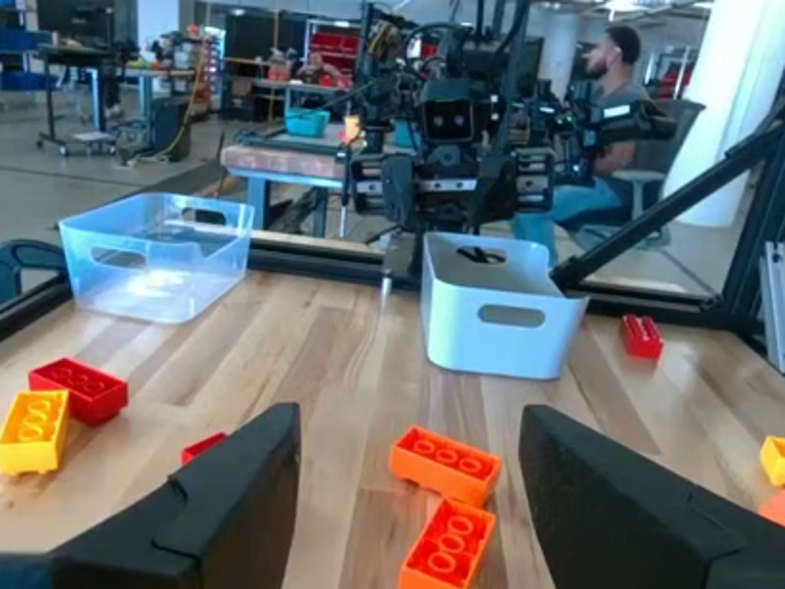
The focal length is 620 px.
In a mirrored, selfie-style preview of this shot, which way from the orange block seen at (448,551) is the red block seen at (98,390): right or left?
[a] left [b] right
b
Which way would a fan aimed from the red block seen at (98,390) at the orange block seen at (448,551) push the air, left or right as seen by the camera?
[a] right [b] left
a
